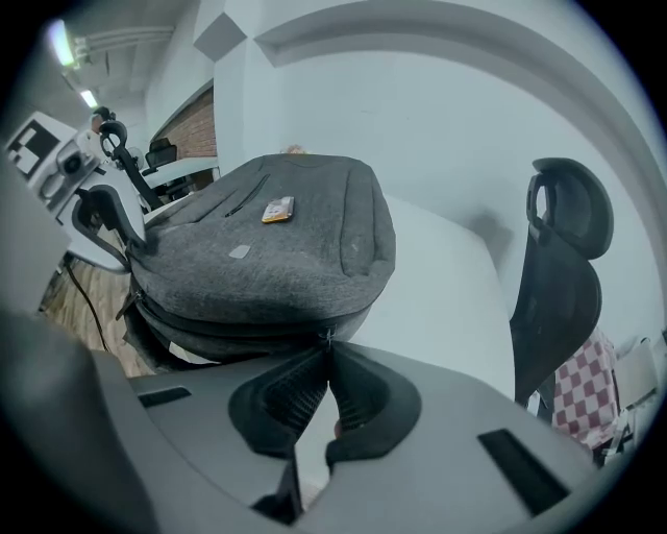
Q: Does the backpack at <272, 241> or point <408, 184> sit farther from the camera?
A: Of the pair the backpack at <272, 241> and point <408, 184>, the one farther out is point <408, 184>.
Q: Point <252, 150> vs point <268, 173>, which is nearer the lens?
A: The nearer to the camera, of point <252, 150> and point <268, 173>, is point <268, 173>.
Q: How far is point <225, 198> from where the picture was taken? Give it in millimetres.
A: The distance from the camera to point <225, 198> is 227mm.
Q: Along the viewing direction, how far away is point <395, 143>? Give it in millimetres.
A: Point <395, 143> is at a depth of 514mm.
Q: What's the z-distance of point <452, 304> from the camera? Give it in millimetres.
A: Point <452, 304> sits 181mm from the camera.
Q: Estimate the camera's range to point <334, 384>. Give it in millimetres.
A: From the look of it, point <334, 384> is 94mm from the camera.
